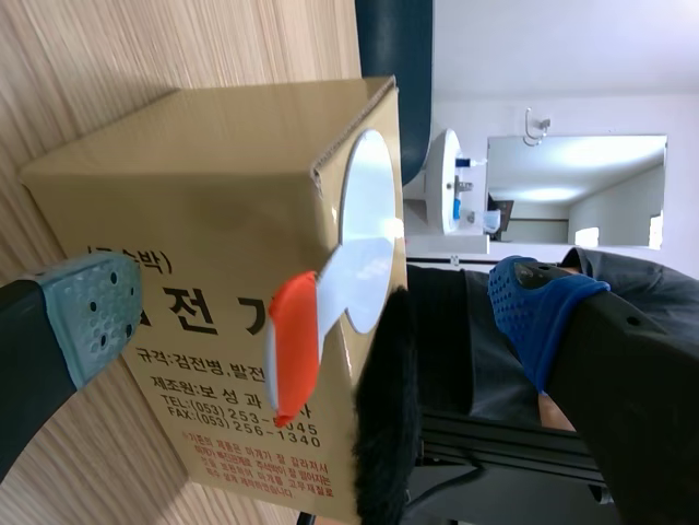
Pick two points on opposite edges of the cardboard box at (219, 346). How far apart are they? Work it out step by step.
Real span: about 19.3 cm
Edges: (206, 90), (227, 490)
Apparent span = sqrt((227 - 206)^2 + (490 - 90)^2) = 401 px
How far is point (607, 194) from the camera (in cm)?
273.8
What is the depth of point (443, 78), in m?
2.315
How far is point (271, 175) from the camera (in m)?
0.105
